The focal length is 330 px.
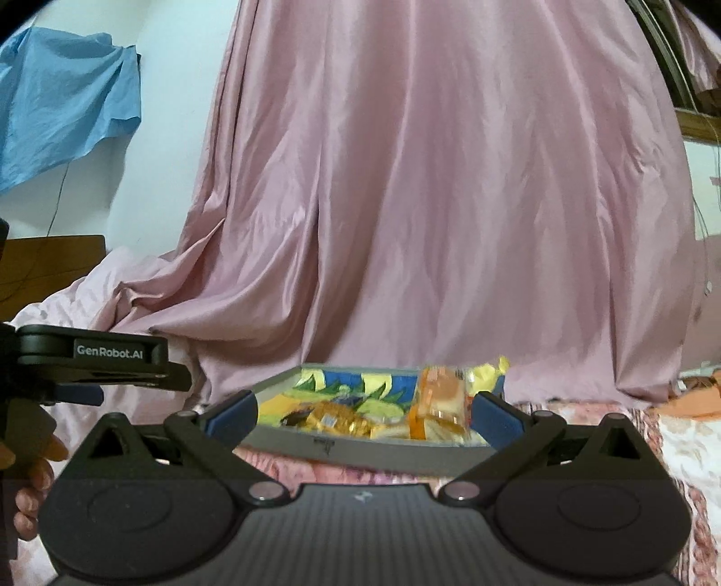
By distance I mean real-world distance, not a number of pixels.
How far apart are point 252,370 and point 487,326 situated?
1.411 ft

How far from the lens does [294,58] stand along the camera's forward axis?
60.8cm

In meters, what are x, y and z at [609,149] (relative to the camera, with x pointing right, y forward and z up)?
(0.475, 0.460, 0.319)

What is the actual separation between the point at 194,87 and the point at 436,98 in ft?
3.053

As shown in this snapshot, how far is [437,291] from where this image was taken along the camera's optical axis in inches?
23.09

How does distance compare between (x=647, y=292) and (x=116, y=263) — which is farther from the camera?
(x=116, y=263)

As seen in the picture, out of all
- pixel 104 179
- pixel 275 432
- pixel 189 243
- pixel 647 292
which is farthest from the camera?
pixel 104 179

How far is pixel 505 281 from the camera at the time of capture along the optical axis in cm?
53.4

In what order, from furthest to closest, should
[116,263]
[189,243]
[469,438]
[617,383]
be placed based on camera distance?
[116,263] → [189,243] → [617,383] → [469,438]

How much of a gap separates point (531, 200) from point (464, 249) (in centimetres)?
14.7

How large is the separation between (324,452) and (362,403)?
0.582 feet

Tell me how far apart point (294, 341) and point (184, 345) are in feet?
0.669

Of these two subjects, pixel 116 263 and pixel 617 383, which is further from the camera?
pixel 116 263

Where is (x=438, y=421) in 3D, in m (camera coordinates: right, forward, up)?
(0.064, 0.277, -0.094)

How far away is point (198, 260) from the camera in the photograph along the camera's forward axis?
0.630 meters

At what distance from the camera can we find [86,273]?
39.95 inches

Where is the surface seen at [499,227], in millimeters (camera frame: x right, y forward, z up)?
(223, 512, 143)

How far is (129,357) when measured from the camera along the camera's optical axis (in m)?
0.126

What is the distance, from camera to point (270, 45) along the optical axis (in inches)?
22.16

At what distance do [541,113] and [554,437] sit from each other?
1.956ft

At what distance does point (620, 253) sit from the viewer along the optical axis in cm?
48.2

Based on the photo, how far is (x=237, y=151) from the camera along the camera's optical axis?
1.968ft
